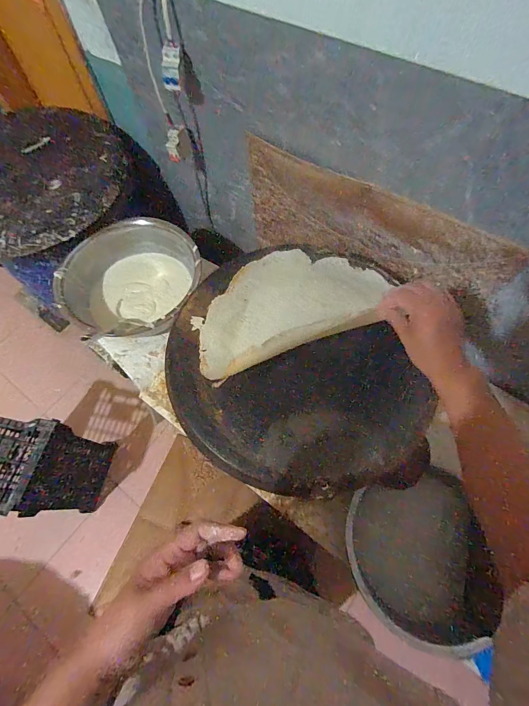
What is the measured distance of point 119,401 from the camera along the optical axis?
1.501m

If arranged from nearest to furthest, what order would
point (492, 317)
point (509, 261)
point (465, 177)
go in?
1. point (465, 177)
2. point (509, 261)
3. point (492, 317)

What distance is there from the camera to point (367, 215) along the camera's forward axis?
0.766 m

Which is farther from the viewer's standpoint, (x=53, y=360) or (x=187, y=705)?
(x=53, y=360)

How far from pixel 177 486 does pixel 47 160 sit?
1.268 m

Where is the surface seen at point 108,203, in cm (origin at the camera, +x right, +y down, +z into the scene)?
(-48.9, -46.9, 100.6)

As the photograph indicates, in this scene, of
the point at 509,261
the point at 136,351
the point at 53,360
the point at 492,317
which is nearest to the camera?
the point at 509,261

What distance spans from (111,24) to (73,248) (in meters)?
0.573

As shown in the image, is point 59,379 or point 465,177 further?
point 59,379

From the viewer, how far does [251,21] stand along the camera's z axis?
608mm

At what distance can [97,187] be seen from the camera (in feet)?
3.226

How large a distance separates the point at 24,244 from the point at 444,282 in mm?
1162

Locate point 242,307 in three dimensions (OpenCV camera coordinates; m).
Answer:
(-0.048, -0.099, 0.692)

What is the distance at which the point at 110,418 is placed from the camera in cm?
148.3

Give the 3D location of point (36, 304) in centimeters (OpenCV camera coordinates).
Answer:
(-107.1, -23.0, 150.7)

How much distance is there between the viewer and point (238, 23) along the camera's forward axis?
621 mm

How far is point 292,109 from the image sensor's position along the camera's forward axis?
0.689 m

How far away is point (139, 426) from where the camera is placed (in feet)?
4.784

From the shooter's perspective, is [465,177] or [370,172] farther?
[370,172]

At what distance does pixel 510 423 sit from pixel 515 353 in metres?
0.181

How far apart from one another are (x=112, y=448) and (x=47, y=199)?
3.167 ft

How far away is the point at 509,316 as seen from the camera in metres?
0.727

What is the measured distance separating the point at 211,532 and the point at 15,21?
157.4cm
